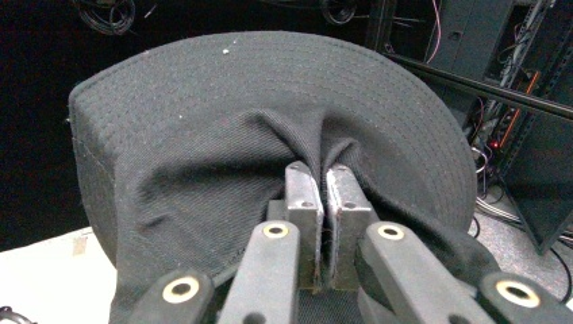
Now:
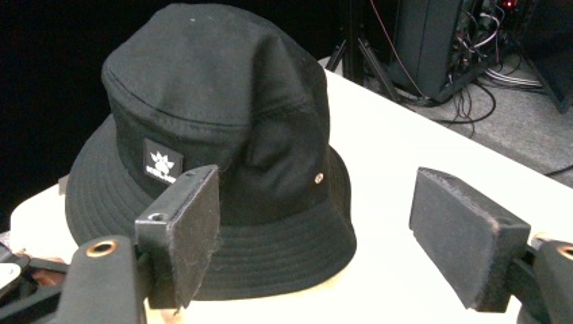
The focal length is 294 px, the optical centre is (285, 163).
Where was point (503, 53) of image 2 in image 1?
[488, 184]
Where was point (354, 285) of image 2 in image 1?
out of view
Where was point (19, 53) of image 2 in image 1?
[63, 96]
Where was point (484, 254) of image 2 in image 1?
on the gripper
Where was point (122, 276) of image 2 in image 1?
on the gripper
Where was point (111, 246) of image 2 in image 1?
on the gripper
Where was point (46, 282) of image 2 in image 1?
out of view
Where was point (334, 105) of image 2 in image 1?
hidden
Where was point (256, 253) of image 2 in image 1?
out of view
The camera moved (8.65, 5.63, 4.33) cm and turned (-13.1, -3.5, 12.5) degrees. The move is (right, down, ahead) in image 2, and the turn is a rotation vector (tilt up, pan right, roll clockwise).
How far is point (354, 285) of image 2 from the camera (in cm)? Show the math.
Match in image 1: out of view, so can't triangulate
Depth by eye ≈ 30.3 cm
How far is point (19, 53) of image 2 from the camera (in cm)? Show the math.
Match in image 1: (63, 96)
Lens distortion: small
Without the rotation = (63, 96) rotated by (13.1, 3.5, -12.5) degrees = (61, 76)
Parallax in x = 61 − 19 = 42 px
Pixels from centre = 61 − 285 = -224 px
Depth = (focal length × move right − pixels from centre × move ahead) ÷ parallax = (294 × 8.65 − (-224) × 4.33) ÷ 42 = (2543.1 − (-969.92)) ÷ 42 = 3513.02 ÷ 42 = 83.6 cm
